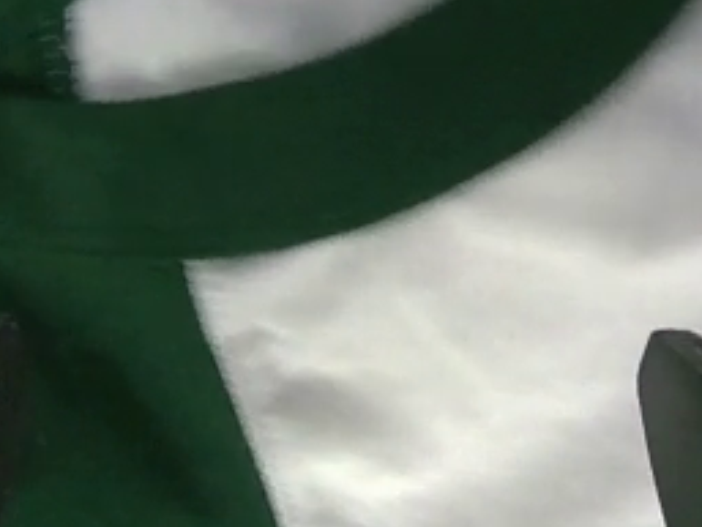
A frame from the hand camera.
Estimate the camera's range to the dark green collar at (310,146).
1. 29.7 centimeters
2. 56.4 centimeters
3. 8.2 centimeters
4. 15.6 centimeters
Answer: 4.
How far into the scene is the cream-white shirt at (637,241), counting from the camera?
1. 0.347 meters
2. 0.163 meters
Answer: 2.
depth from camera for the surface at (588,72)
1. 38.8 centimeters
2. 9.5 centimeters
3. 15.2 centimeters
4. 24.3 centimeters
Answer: 3.
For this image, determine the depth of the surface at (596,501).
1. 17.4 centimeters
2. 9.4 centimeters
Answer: 1.
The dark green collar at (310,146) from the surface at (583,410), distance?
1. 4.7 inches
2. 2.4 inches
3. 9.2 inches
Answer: 2.
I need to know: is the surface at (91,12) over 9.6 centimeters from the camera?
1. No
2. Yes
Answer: 2.
